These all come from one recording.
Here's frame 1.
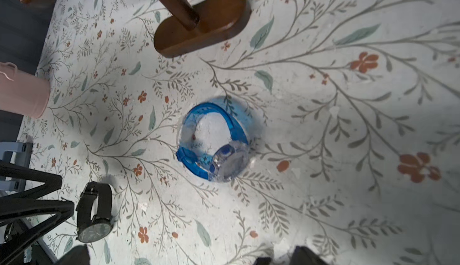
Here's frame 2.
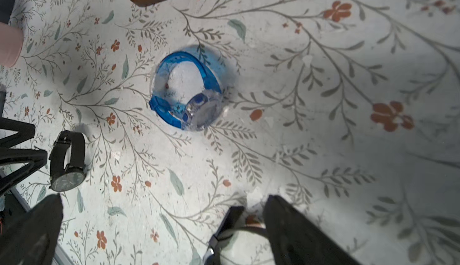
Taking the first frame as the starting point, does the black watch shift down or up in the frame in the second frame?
up
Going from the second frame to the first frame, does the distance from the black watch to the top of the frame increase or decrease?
increase
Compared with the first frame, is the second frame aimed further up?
no
